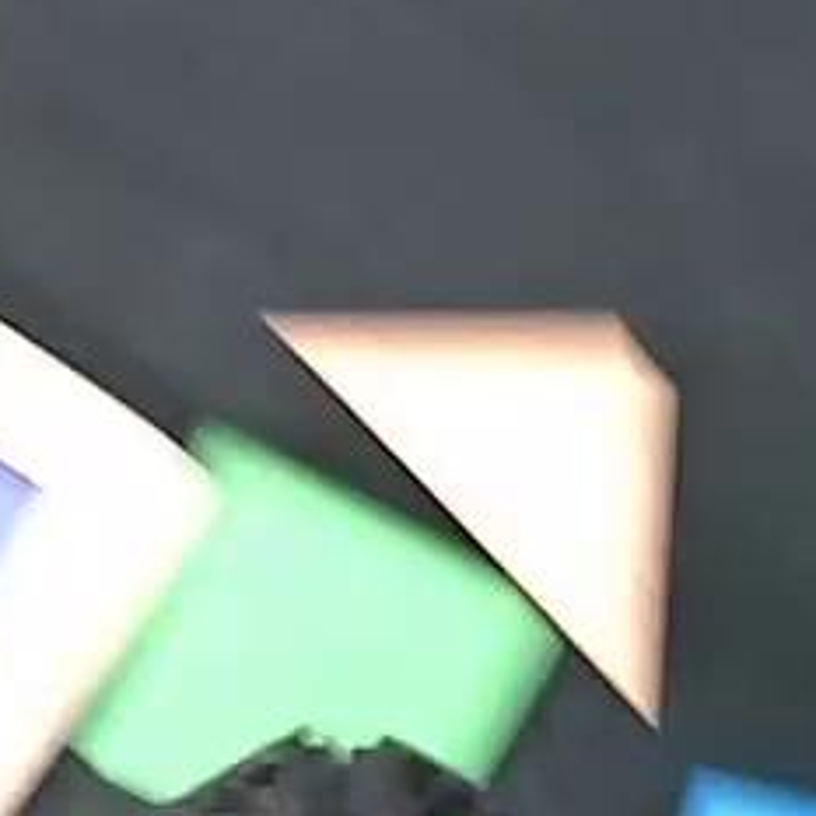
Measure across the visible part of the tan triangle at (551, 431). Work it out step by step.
True size: about 2.6 cm
Edges: (459, 521), (641, 346)
Size in the image = sqrt((641 - 459)^2 + (521 - 346)^2) = 252 px
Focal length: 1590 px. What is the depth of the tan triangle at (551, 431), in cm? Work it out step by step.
Depth = focal length * true size / size in the image = 1590 * 2.6 / 252 = 16.4 cm
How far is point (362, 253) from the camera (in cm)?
15.7
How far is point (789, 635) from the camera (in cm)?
17.0
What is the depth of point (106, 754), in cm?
16.1
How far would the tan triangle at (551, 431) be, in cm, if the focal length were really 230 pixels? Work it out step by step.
Depth = focal length * true size / size in the image = 230 * 2.6 / 252 = 2.4 cm
